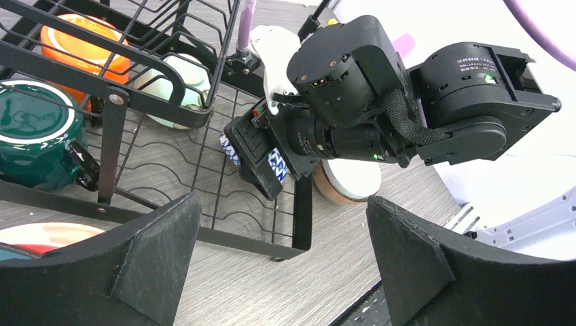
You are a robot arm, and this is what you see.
In this shot, which object is farther from the gripper's fingertips, the green mug near x=47, y=161 or the dish rack near x=161, y=162? dish rack
Starting at the orange mug near x=75, y=47 in the picture, would you move down or up to reach the green mug near x=47, y=161? down
Does the orange mug near x=75, y=47 have to be pushed rightward to align with the gripper, assuming the gripper remains in place? yes
Does the gripper overshoot the orange mug near x=75, y=47 with its fingertips when it advances 34 centimeters in its pointing direction? yes
